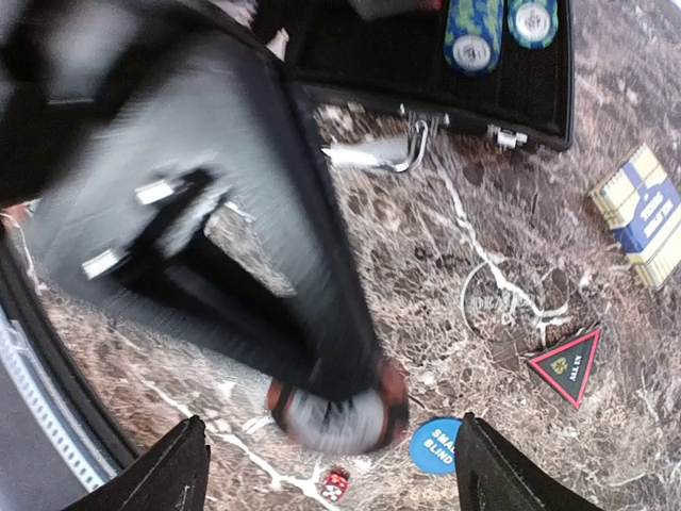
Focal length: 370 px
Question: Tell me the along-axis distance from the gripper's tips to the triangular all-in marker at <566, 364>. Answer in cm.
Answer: 9.9 cm.

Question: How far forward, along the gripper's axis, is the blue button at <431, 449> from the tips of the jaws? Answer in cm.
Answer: 8.9 cm.

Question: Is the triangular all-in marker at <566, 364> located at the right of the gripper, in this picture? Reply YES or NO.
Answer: YES.

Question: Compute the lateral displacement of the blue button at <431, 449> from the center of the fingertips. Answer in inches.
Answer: Right by 2.9 in.

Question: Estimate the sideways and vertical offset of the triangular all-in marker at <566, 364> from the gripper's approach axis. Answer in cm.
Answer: Right by 16.6 cm, then down by 7.4 cm.

